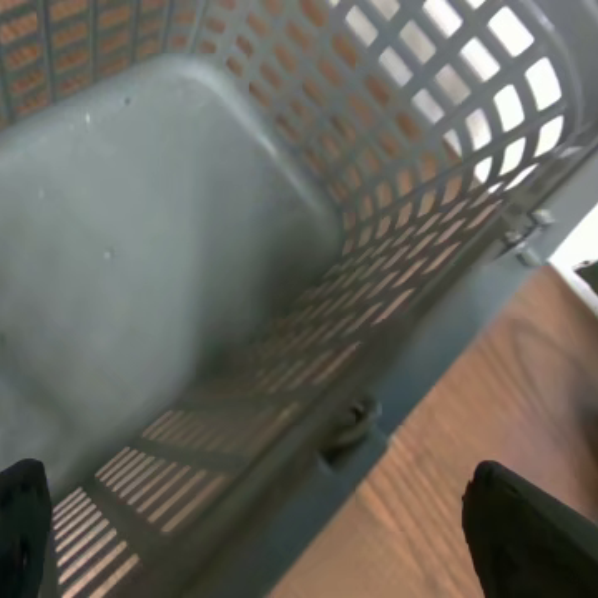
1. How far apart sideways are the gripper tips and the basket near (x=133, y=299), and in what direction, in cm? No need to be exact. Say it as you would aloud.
Left: nine centimetres
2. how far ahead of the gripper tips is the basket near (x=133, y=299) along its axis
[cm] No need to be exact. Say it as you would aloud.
Twenty-nine centimetres
